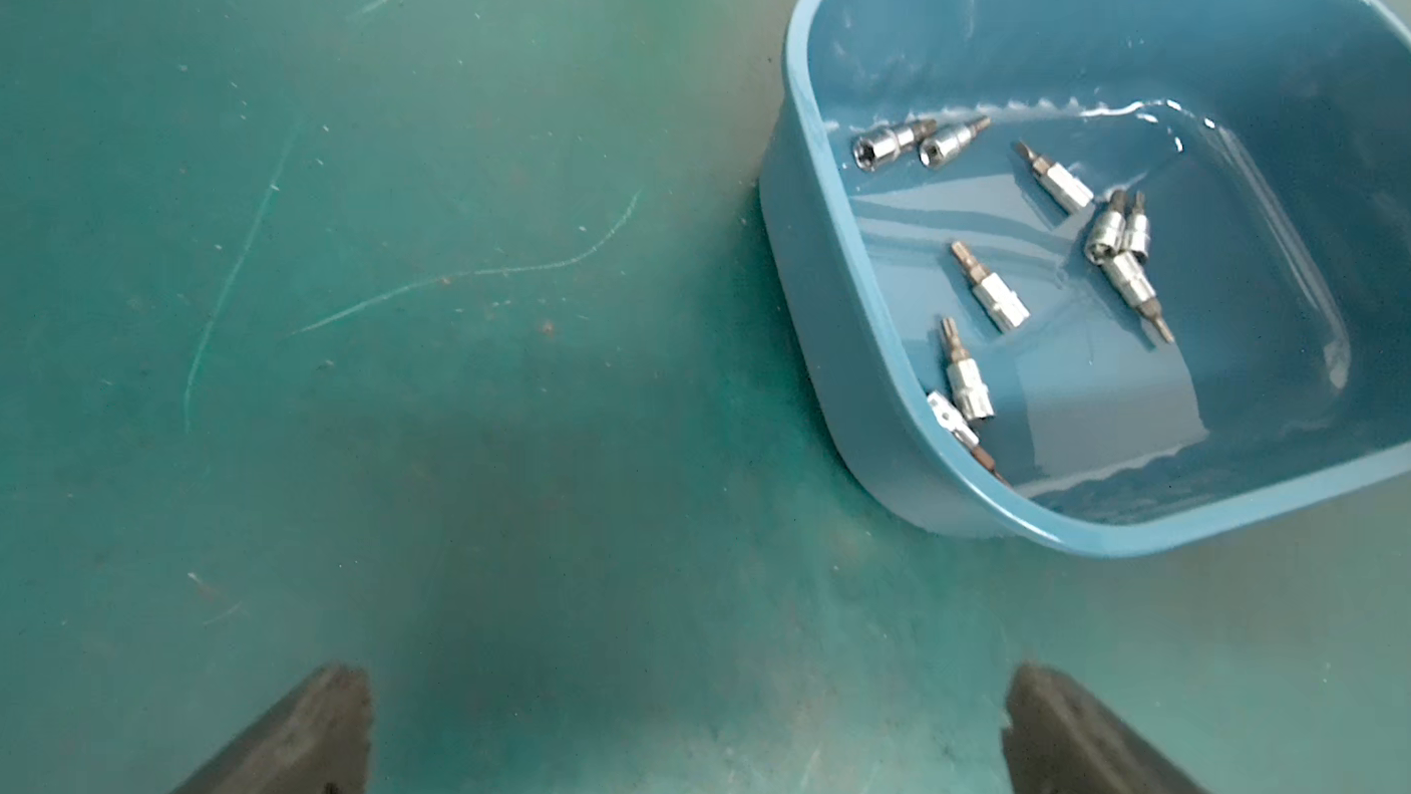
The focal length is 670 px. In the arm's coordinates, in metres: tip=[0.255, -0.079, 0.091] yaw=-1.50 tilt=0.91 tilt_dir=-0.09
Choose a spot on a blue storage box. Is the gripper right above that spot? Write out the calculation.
Blue storage box: pixel (1359, 263)
Where the gripper would land: (624, 688)
Gap right in the image ≈ 0.261 m
Gap up in the image ≈ 0.130 m
Image right, in the arm's axes = (cos(yaw), sin(yaw)) = (cos(-1.50), sin(-1.50)) = (0.071, -0.997)
Image up, in the arm's axes = (-sin(yaw), cos(yaw)) = (0.997, 0.071)
Move = gap right * image right + gap up * image up = 0.261 * (0.071, -0.997) + 0.130 * (0.997, 0.071) = (0.148, -0.251) m
Goal = tip + move = (0.255, -0.079) + (0.148, -0.251) = (0.403, -0.330) m
Length of the move = sqrt(0.148^2 + (-0.251)^2) = 0.291 m
Lined up (within 0.02 m)? 0.291 >= 0.02, so no
